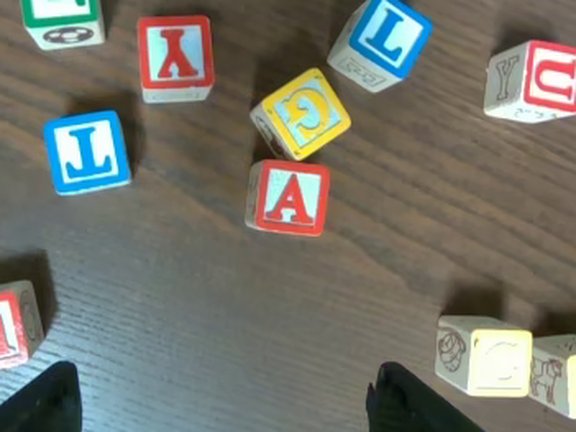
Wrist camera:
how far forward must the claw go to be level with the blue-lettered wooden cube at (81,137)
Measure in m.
0.135 metres ahead.
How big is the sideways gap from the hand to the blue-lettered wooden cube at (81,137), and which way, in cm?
That's 5.7 centimetres left.
